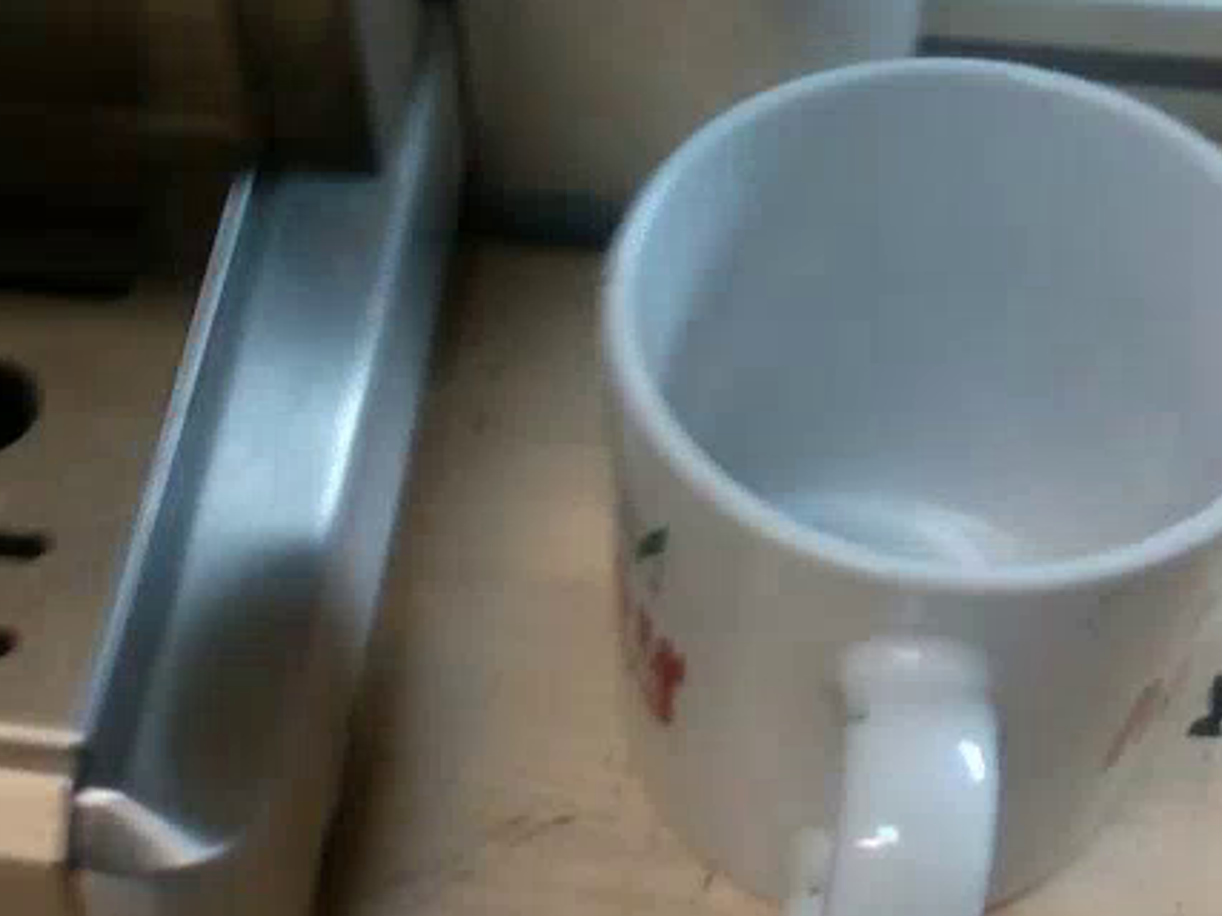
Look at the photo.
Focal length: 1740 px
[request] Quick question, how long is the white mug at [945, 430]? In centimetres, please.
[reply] approximately 11.9cm
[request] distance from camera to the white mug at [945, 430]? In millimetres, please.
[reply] approximately 273mm
